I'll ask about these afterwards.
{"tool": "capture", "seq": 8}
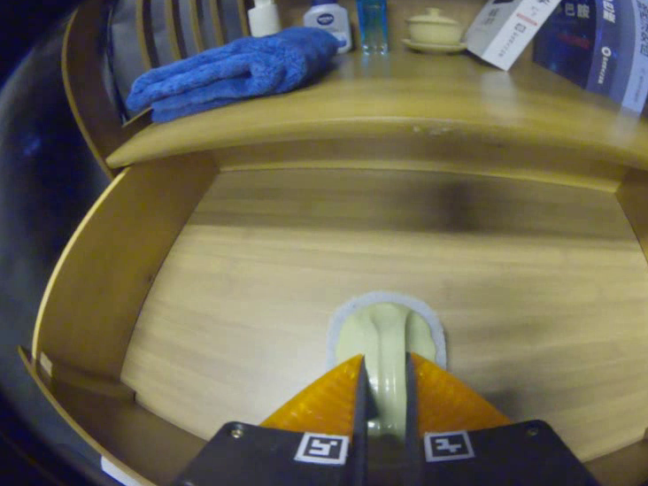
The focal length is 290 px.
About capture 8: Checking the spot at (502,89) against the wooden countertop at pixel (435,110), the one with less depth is the wooden countertop at pixel (435,110).
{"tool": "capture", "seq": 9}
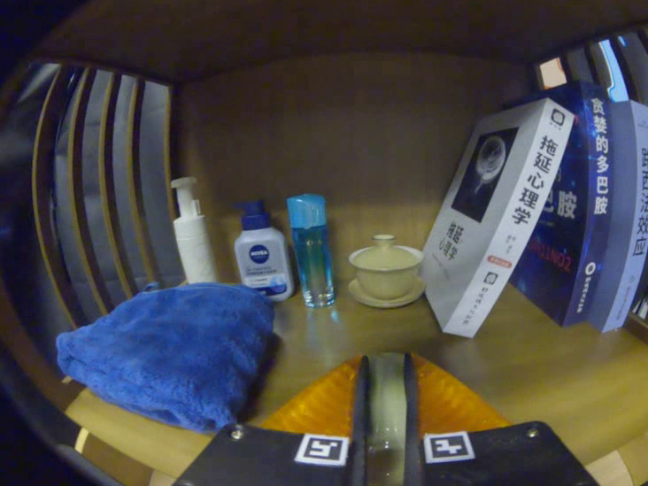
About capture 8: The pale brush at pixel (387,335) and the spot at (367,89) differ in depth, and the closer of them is the pale brush at pixel (387,335).
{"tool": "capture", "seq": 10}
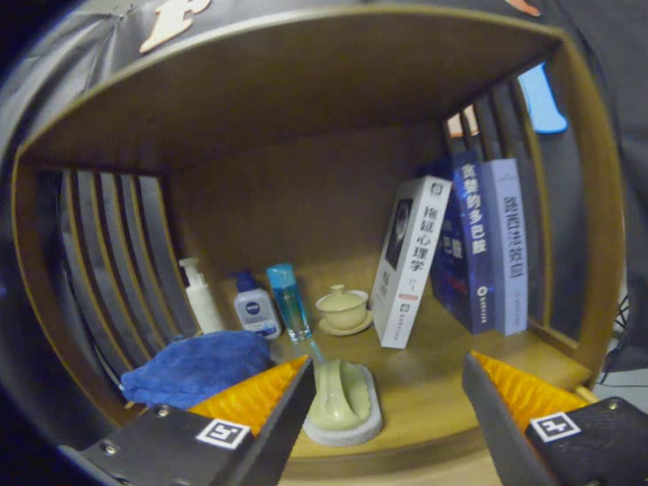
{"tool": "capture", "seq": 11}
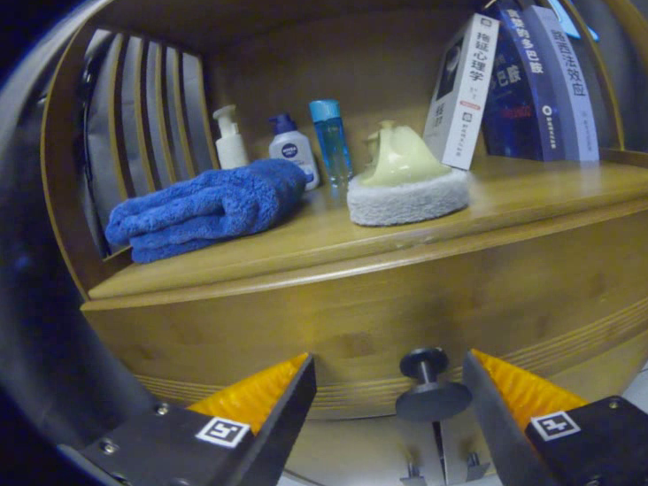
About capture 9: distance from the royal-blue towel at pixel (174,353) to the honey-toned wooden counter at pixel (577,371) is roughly 304 mm
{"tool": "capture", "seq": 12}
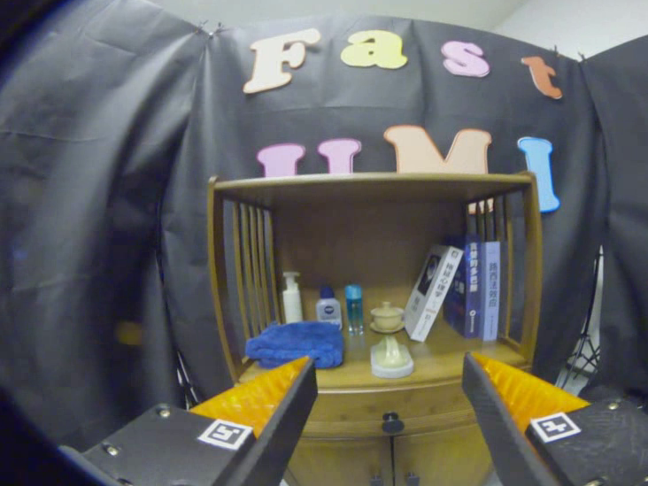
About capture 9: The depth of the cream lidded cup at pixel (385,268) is 280 mm.
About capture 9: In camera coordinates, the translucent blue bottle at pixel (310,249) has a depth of 311 mm.
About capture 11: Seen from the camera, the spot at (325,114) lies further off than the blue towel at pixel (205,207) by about 160 mm.
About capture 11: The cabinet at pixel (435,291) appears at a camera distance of 127 mm.
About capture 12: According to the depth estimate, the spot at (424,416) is 405 mm from the camera.
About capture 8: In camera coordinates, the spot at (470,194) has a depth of 248 mm.
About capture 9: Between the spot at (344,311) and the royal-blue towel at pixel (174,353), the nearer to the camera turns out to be the royal-blue towel at pixel (174,353).
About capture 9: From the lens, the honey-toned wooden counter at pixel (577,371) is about 141 mm away.
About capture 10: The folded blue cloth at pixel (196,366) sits 297 mm from the camera.
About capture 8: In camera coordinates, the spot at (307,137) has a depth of 158 mm.
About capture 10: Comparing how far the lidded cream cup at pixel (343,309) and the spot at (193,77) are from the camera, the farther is the lidded cream cup at pixel (343,309).
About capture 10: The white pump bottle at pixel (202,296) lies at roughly 463 mm from the camera.
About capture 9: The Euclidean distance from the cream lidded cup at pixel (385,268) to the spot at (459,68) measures 339 mm.
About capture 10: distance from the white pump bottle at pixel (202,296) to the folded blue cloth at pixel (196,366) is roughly 185 mm
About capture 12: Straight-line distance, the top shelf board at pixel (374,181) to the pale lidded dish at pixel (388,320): 400 mm.
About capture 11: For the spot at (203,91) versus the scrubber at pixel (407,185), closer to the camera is the scrubber at pixel (407,185).
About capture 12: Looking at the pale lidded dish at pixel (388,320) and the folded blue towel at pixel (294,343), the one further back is the pale lidded dish.
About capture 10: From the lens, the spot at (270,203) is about 518 mm away.
